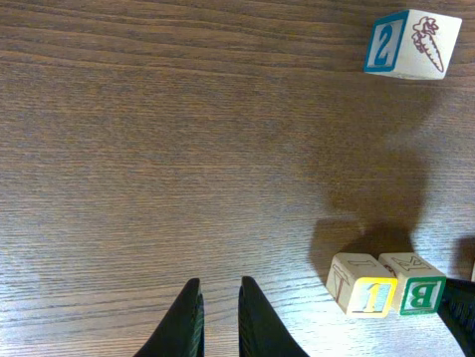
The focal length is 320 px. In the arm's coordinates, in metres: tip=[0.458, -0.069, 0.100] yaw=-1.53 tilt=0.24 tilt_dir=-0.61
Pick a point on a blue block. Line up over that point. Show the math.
Blue block: pixel (410, 44)
Going straight down, the gripper lands at: (197, 188)
Offset right in the picture ~ 0.105 m
Offset up in the picture ~ 0.081 m
Picture right, in the arm's axes = (cos(yaw), sin(yaw)) = (cos(-1.53), sin(-1.53)) = (0.041, -0.999)
Picture up, in the arm's axes = (-sin(yaw), cos(yaw)) = (0.999, 0.041)
Move = offset right * picture right + offset up * picture up = 0.105 * (0.041, -0.999) + 0.081 * (0.999, 0.041) = (0.085, -0.102) m
Target = tip + move = (0.458, -0.069) + (0.085, -0.102) = (0.543, -0.171) m
Distance to move = sqrt(0.085**2 + (-0.102)**2) = 0.133 m
Lined up before the move (within 0.02 m)? 0.133 >= 0.02, so no
